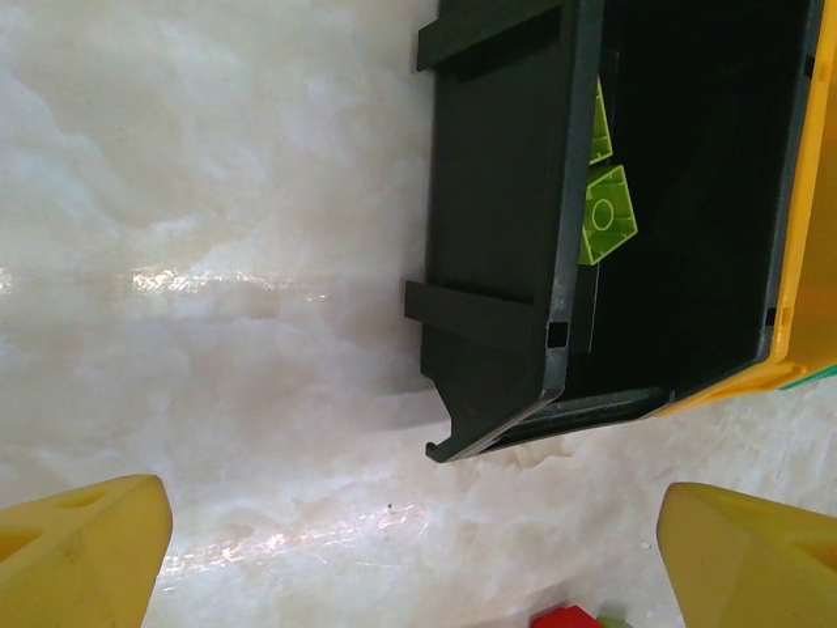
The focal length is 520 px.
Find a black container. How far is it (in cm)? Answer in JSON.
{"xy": [544, 346], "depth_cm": 13.5}
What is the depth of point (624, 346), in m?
0.244
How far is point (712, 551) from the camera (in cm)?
7.9
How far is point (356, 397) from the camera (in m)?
0.198
